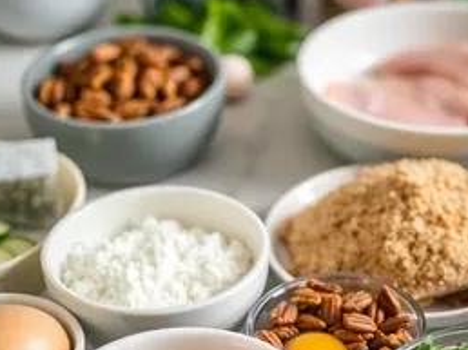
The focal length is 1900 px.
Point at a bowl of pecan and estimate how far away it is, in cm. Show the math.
Position in the image: (126, 102)
Edges: (22, 98), (222, 104)
Size in the image = √((222 − 22)² + (104 − 98)²) = 200 px
True size ≈ 13.2 cm
Depth = focal length × true size / size in the image = 1900 × 13.2 / 200 = 125.4 cm
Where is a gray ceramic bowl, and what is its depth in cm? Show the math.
Position in the image: (131, 136)
Edges: (24, 104), (216, 126)
Size in the image = √((216 − 24)² + (126 − 104)²) = 193 px
True size ≈ 12.6 cm
Depth = focal length × true size / size in the image = 1900 × 12.6 / 193 = 124.0 cm
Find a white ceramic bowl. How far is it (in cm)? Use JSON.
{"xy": [418, 29], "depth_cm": 137.0}
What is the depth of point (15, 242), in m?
1.187
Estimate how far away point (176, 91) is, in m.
1.271
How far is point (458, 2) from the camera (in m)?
1.372
